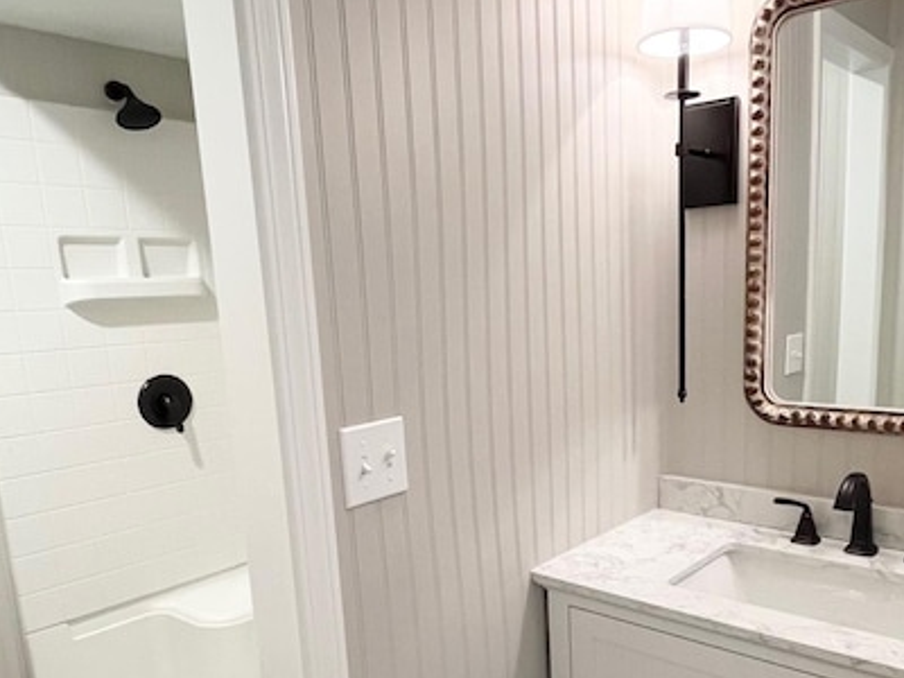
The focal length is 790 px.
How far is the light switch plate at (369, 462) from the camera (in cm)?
115.9
